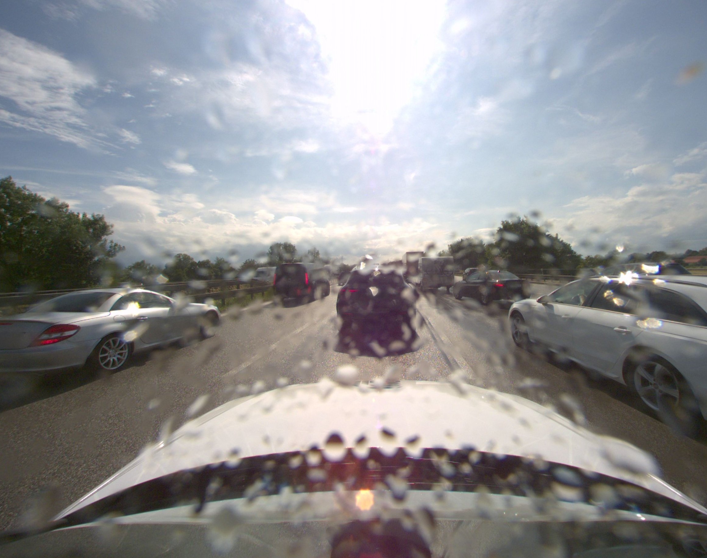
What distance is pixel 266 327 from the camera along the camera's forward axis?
27.6ft

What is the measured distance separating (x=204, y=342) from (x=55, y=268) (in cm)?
3512

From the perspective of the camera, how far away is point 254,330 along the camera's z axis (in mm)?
8163

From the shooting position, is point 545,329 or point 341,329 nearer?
point 545,329

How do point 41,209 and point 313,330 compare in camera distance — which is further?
point 41,209

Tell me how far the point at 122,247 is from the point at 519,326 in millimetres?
41226

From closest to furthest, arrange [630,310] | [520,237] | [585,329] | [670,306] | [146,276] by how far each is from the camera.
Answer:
1. [670,306]
2. [630,310]
3. [585,329]
4. [520,237]
5. [146,276]

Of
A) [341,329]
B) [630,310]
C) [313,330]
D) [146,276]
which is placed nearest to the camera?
[630,310]

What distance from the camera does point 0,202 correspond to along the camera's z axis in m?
24.3

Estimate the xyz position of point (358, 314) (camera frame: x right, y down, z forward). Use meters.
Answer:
(0.13, 0.74, 6.45)

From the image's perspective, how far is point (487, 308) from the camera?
1066 centimetres

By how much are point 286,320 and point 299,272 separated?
5385 millimetres

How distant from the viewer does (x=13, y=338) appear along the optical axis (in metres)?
3.94

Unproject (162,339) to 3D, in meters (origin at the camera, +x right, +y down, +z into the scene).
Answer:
(-3.57, 1.11, 5.90)

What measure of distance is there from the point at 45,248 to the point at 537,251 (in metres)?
52.6

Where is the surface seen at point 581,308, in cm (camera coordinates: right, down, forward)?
(318, 41, 394)

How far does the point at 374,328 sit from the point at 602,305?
4.51 metres

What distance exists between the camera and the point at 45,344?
409cm

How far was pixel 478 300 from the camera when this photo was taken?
44.4 feet

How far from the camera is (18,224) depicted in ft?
80.5

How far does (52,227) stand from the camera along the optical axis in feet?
85.4

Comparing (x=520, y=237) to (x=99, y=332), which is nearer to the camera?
(x=99, y=332)

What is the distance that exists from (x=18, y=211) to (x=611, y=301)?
3589 centimetres
